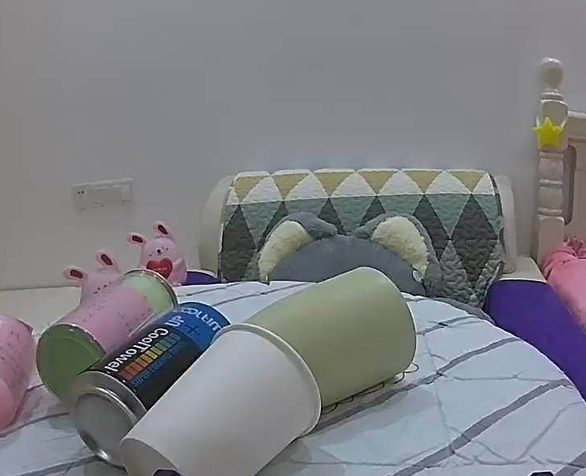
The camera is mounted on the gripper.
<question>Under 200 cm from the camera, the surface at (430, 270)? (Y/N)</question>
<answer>Y</answer>
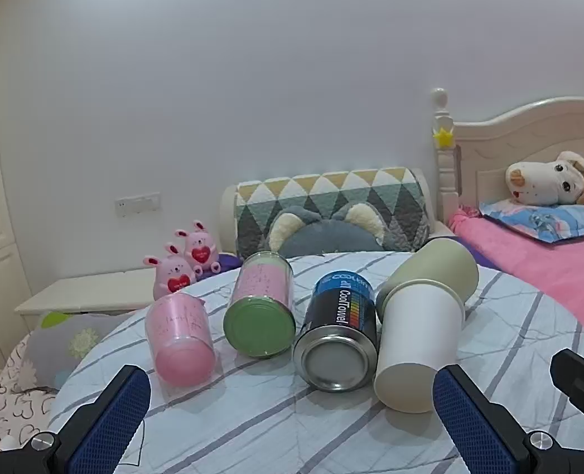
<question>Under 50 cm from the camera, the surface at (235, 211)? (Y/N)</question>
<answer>N</answer>
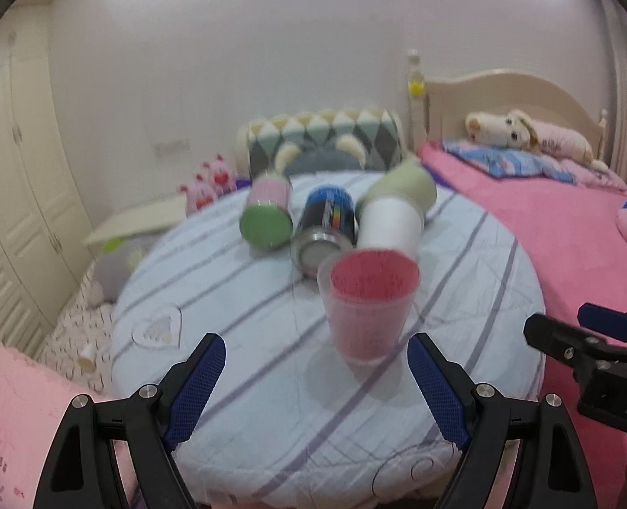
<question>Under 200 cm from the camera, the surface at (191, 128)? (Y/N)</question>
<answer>Y</answer>
